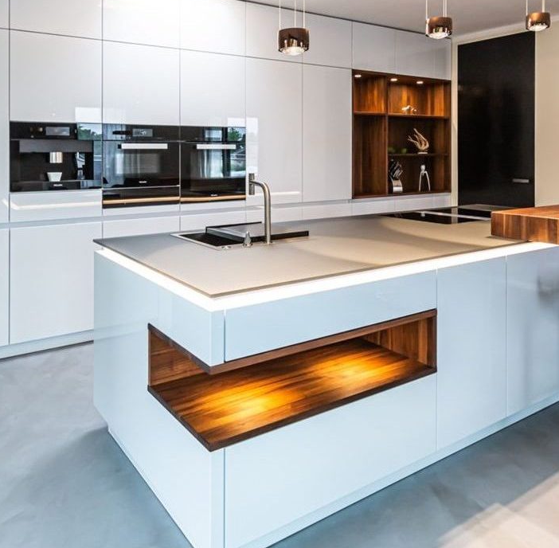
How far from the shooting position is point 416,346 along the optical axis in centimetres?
224

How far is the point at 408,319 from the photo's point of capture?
2.06 m

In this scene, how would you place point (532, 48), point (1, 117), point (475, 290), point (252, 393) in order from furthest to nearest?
1. point (532, 48)
2. point (1, 117)
3. point (475, 290)
4. point (252, 393)

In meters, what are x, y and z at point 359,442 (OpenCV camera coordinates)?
(0.27, 0.57, 1.96)

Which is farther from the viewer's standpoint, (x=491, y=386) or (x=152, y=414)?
(x=491, y=386)

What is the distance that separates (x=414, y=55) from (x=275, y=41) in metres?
1.72

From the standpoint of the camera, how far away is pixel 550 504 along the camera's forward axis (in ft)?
6.73

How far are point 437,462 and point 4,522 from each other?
1625 millimetres

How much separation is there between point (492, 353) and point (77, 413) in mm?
1984

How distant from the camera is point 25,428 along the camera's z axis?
273 cm

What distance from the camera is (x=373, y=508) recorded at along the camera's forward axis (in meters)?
2.03

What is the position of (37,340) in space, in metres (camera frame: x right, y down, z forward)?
(-1.62, 0.45, 3.90)

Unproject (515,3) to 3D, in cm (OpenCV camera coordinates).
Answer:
(193, -221, 471)

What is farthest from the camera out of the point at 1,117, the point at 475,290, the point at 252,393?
the point at 1,117

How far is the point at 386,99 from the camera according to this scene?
5.61 m

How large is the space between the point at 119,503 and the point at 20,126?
2.56 m

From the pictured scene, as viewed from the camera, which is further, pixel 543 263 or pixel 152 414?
pixel 543 263

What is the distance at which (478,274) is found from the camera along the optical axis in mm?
2307

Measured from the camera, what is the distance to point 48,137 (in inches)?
148

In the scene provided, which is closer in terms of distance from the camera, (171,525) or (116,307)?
(171,525)

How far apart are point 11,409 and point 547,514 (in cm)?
249

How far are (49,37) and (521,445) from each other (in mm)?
3567

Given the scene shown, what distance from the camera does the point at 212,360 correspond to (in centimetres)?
159
